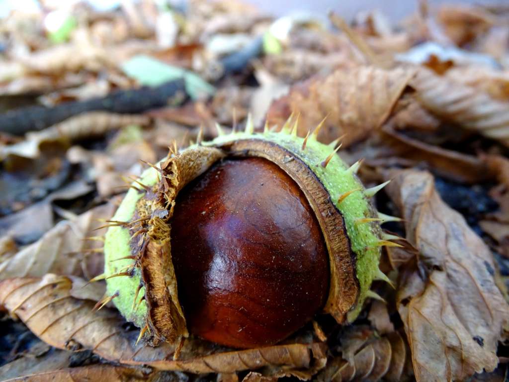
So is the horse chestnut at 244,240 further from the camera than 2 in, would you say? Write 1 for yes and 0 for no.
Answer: 1
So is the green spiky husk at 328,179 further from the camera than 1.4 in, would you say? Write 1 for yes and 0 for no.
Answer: 1
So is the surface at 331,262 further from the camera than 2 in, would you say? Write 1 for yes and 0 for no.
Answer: 1
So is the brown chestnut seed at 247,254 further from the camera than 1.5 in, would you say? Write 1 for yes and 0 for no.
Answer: 1
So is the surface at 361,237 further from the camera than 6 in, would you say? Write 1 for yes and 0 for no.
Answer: 0
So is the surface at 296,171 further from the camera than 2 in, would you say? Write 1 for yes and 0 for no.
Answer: 1
